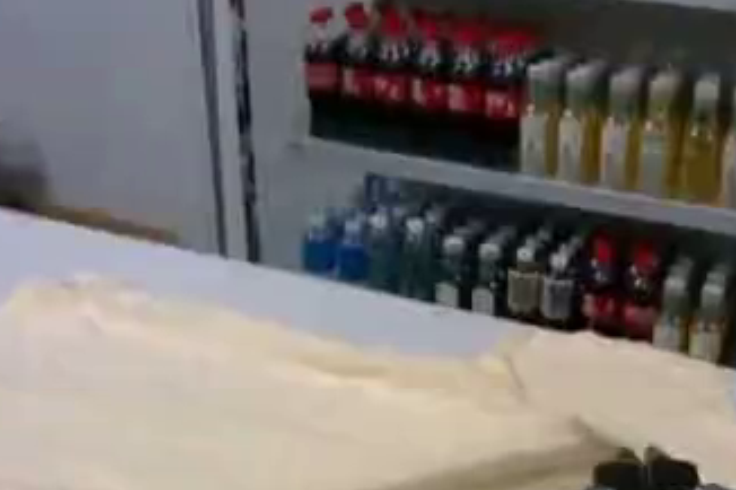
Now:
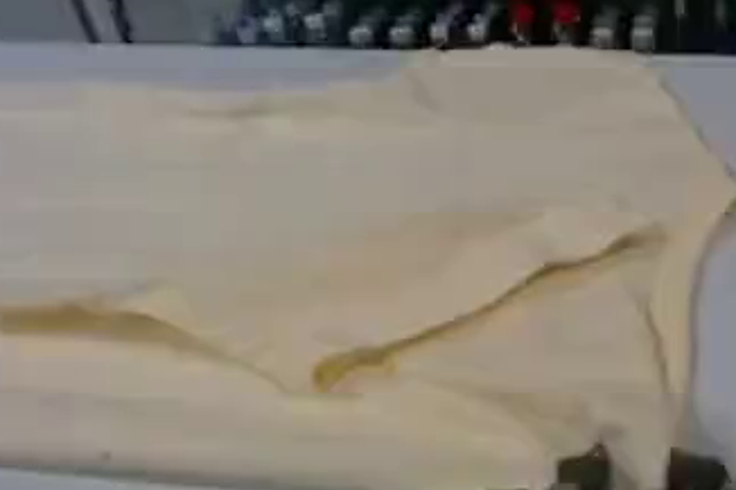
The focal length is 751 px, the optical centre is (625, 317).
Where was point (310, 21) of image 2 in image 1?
[412, 225]
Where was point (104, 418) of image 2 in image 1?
out of view
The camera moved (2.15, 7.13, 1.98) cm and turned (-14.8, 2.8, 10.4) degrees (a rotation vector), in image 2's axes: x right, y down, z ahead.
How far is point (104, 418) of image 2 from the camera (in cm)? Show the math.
In image 1: out of view, so can't triangulate
Depth ≈ 26.0 cm
